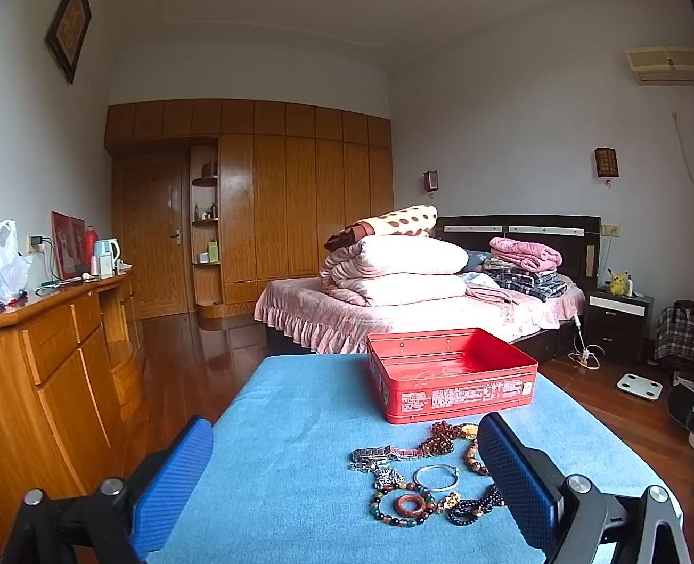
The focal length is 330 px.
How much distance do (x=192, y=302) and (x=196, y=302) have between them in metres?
0.22

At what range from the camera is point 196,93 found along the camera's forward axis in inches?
118.68

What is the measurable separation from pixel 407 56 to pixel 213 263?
3641 millimetres

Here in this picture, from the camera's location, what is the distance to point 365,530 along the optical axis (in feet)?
0.76

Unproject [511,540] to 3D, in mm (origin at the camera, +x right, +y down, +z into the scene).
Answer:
(148, 221, 192)

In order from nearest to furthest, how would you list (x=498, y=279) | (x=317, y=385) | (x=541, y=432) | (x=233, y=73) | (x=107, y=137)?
(x=541, y=432)
(x=317, y=385)
(x=498, y=279)
(x=107, y=137)
(x=233, y=73)

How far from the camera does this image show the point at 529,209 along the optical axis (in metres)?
2.63

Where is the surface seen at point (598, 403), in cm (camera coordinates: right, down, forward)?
(130.9, 57.9, 123.0)

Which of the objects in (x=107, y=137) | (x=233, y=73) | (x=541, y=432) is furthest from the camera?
(x=233, y=73)

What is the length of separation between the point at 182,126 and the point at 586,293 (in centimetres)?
413.0

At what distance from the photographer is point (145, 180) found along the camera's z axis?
330.5 cm

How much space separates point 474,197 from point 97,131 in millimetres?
3970

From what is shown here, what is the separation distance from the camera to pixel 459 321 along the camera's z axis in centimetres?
136.6

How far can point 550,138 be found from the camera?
2.32 meters

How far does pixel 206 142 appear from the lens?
3.30 metres

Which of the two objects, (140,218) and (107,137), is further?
(140,218)

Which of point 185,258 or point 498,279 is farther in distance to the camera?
point 185,258

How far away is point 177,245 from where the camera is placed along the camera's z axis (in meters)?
3.60

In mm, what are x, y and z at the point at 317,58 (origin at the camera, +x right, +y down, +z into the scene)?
(-383, -3007, 3605)

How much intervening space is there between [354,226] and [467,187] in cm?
231.2

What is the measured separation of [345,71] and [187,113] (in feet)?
7.05

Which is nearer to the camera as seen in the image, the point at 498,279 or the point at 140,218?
the point at 498,279

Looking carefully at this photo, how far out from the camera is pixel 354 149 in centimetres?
404.0
